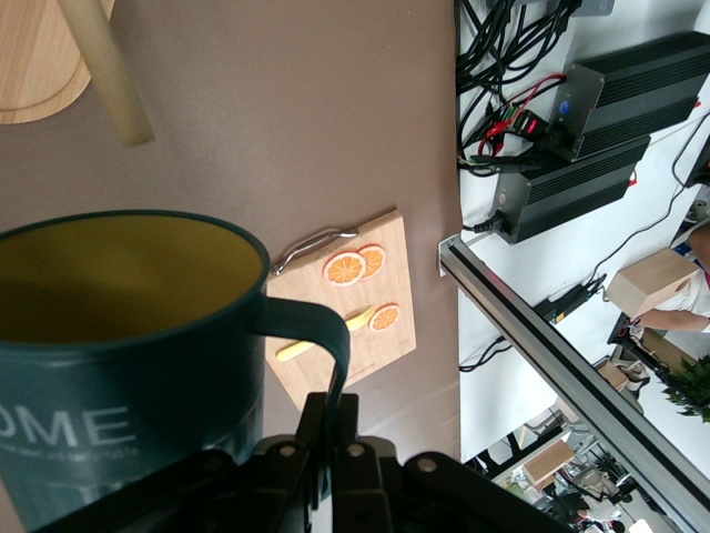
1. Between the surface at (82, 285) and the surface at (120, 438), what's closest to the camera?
The surface at (120, 438)
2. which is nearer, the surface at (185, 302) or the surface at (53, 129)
The surface at (185, 302)
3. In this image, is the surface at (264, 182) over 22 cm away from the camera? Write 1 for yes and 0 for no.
1
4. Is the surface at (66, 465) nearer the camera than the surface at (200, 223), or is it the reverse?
The surface at (66, 465)
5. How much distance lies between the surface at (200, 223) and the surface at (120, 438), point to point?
7.7 cm
